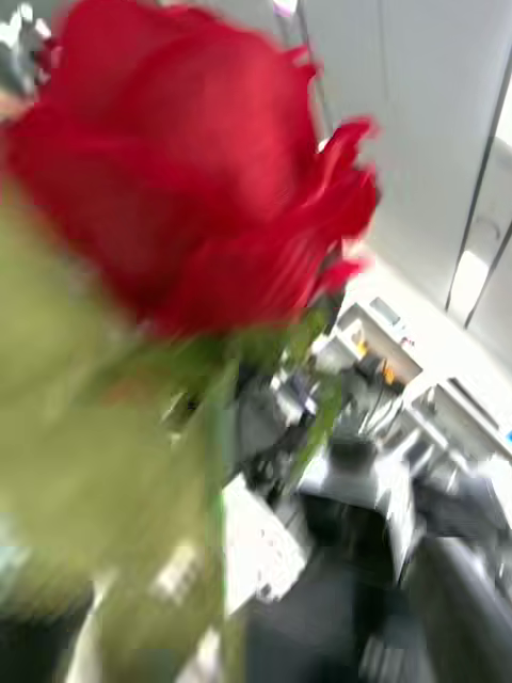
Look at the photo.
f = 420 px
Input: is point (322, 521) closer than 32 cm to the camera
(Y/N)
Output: Y.
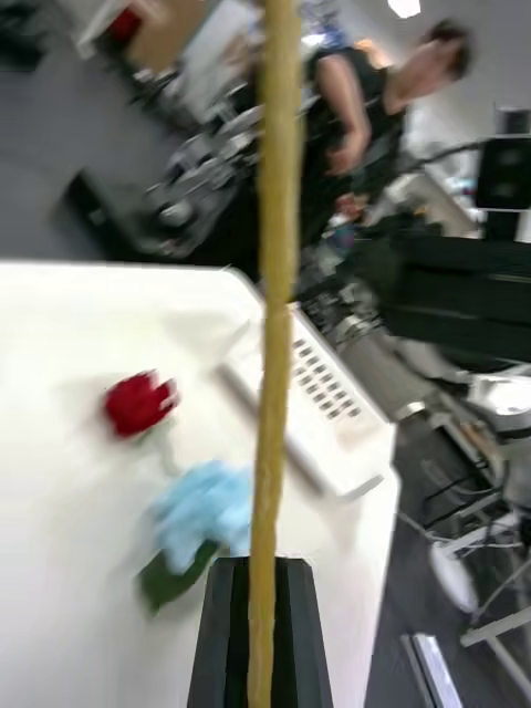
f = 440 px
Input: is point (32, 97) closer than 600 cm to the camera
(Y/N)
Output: Y.
